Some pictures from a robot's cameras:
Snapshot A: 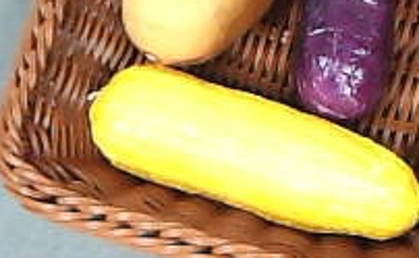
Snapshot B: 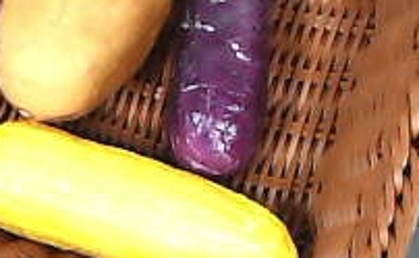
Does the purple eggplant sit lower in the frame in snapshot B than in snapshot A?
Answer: yes
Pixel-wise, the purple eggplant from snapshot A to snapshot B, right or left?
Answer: left
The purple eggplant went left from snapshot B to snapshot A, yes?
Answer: no
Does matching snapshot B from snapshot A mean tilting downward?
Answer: no
